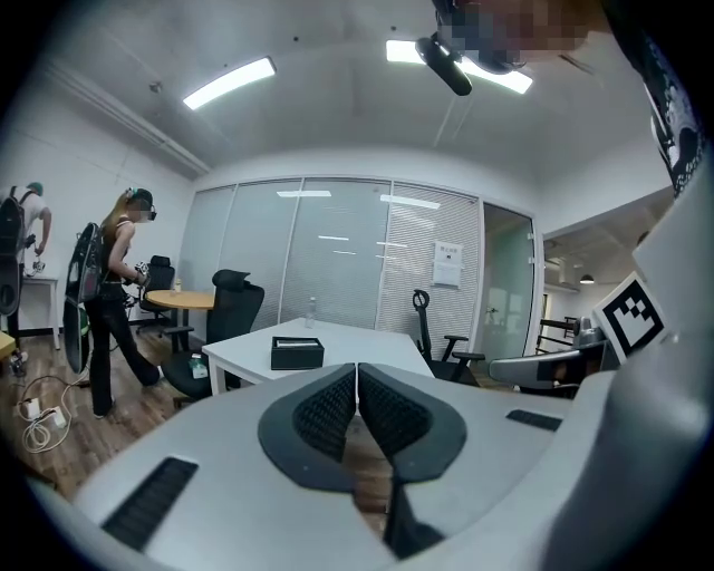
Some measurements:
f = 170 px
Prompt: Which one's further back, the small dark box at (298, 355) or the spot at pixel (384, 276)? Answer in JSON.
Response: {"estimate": "spot at pixel (384, 276)"}

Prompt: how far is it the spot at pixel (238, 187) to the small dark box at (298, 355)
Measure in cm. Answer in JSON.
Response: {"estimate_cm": 263.2}

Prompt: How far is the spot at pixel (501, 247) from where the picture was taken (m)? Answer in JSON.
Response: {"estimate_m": 1.718}

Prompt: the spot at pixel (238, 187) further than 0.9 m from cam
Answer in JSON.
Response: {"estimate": true}

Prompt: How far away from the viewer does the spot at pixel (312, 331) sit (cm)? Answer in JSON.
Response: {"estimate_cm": 114.5}

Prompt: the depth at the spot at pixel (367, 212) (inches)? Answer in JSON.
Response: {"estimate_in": 70.0}

